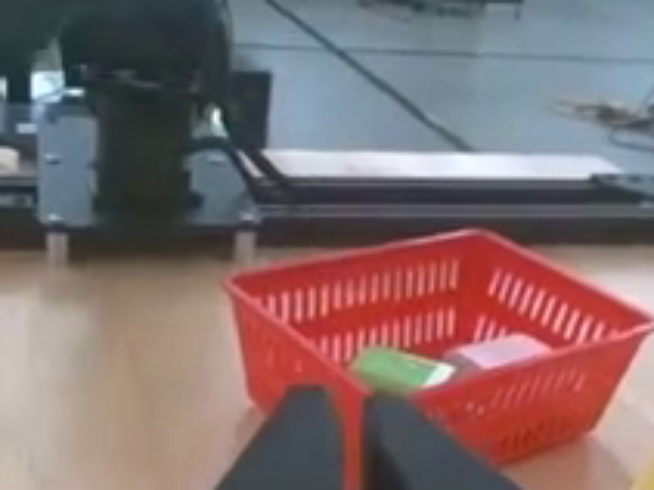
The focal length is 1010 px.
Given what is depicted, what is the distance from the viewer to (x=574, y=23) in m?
5.112

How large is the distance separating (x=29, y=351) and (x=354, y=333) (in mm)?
150

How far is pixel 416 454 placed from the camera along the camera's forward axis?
8.9 centimetres

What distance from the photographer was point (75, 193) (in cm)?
59.3

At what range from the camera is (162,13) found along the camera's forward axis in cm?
52.9

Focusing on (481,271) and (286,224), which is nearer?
(481,271)

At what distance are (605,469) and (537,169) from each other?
1.302 ft

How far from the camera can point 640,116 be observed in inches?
176.58

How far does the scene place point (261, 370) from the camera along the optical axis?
1.401 feet

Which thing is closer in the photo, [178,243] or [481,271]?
[481,271]

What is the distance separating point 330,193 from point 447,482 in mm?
590

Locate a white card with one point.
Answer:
[497, 358]

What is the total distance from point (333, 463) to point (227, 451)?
332 mm

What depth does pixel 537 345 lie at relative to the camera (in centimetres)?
46.4

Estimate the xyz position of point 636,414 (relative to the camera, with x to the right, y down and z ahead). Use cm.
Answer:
(14.3, 7.8, 47.4)

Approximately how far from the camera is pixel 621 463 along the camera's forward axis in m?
0.432

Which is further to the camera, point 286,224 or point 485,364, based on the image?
point 286,224

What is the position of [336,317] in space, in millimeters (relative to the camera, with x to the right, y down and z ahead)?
(4, 33, 457)
